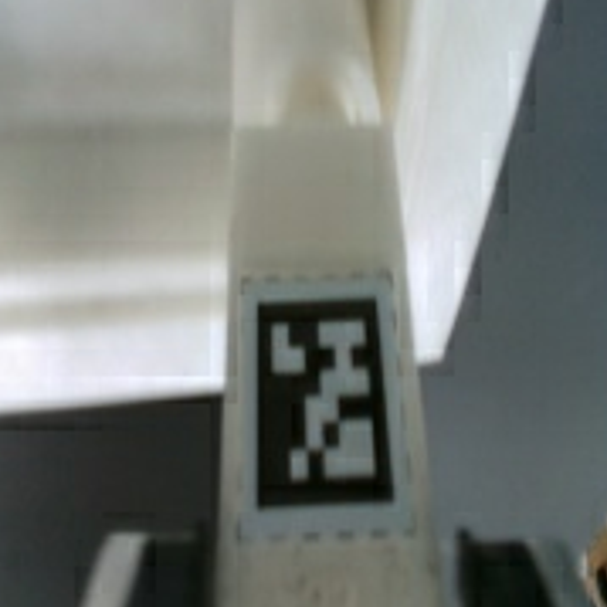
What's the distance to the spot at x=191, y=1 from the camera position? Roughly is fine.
Approximately 13cm.
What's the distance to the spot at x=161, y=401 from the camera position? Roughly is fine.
Approximately 22cm.
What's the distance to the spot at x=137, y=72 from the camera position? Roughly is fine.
Approximately 14cm.
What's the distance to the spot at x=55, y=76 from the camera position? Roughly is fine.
Approximately 14cm.
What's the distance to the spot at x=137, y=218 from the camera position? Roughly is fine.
Approximately 13cm.
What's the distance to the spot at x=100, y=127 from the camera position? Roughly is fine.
Approximately 14cm.
